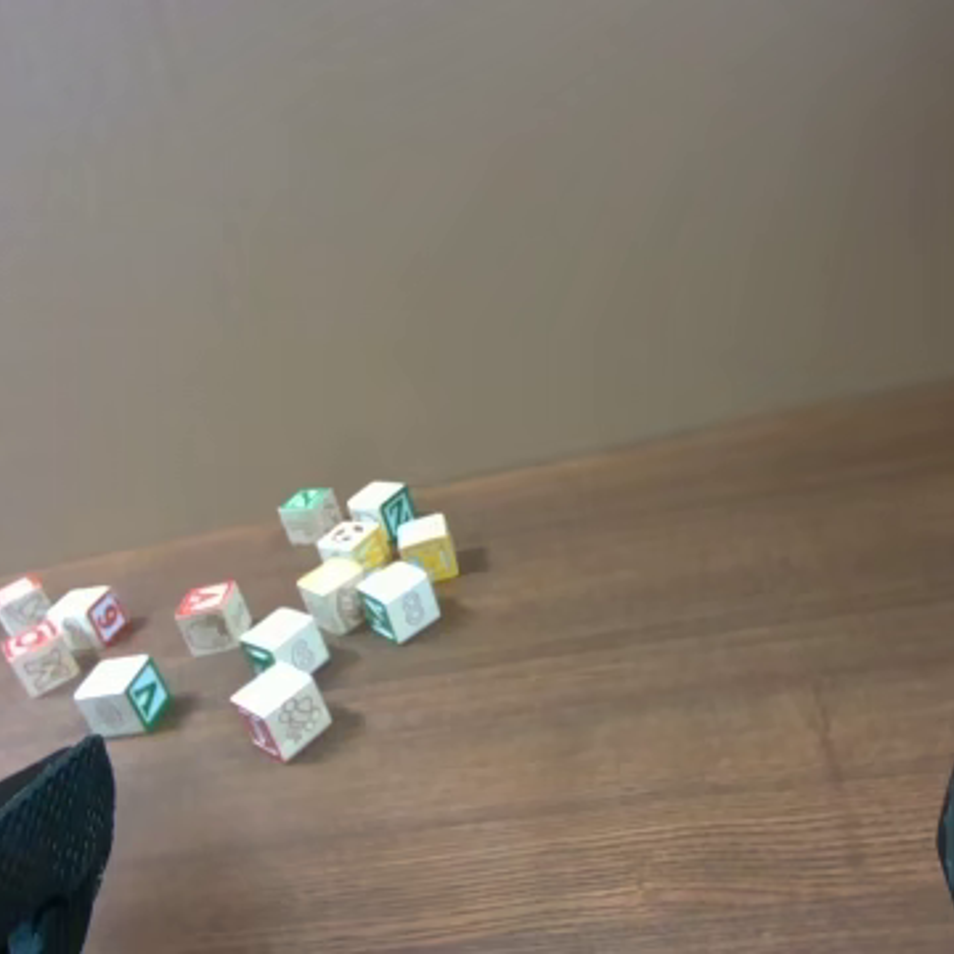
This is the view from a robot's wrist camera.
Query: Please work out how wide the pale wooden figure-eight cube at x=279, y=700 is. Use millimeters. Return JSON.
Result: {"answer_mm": 35}
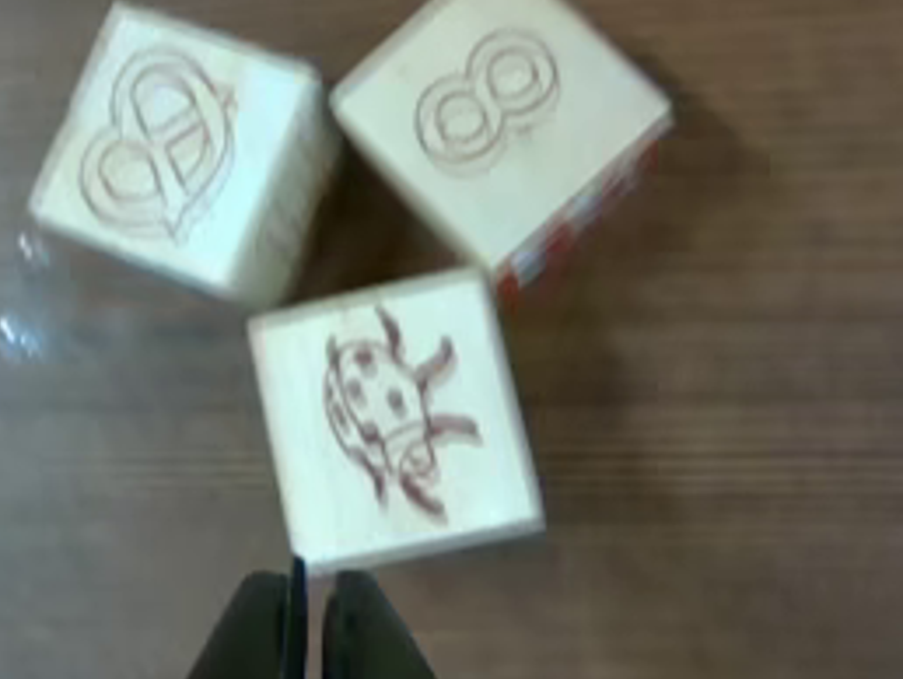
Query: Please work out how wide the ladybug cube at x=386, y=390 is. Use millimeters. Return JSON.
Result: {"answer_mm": 30}
